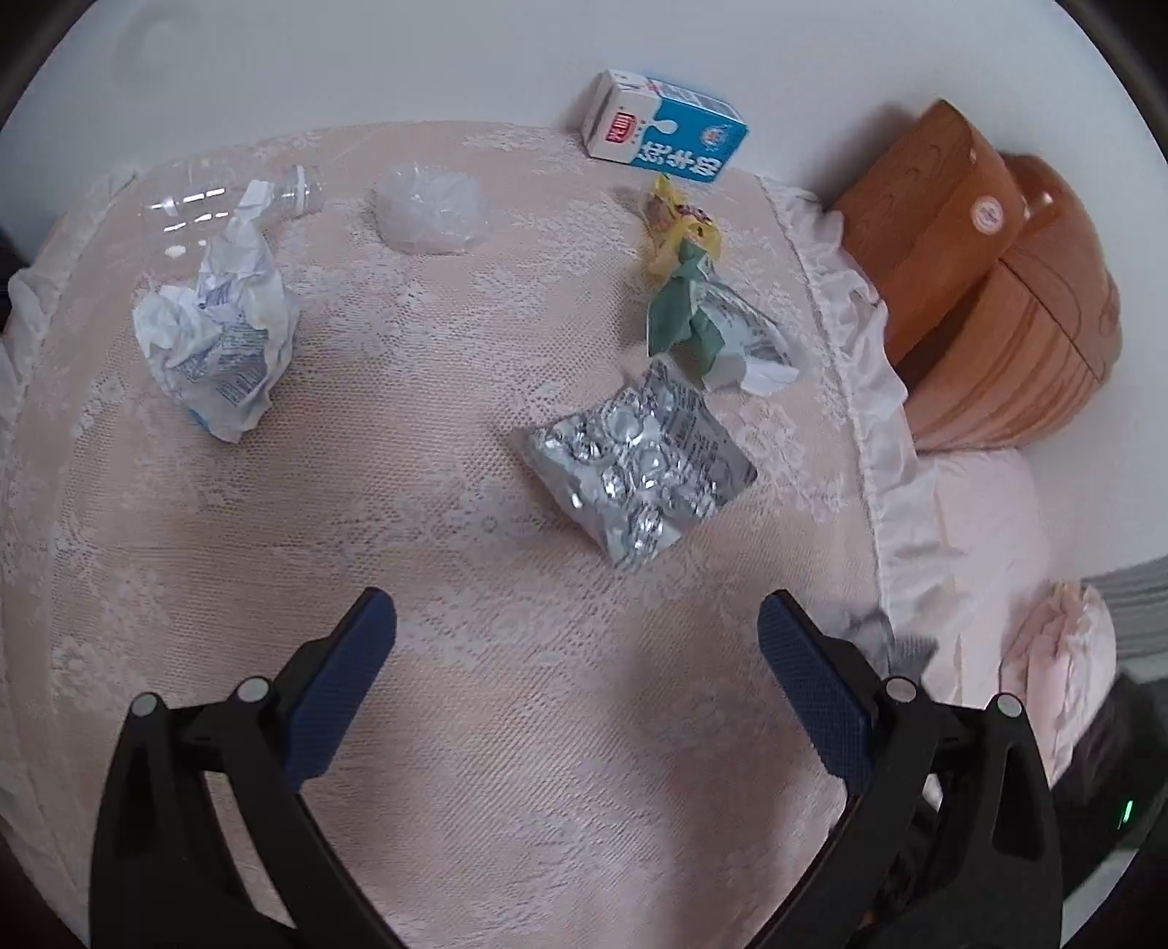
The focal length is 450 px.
Prompt: how wide would u say the silver foil blister pack at [642, 466] is
1) 7.5 cm
2) 14.9 cm
3) 3.8 cm
4) 29.3 cm
Response: 1

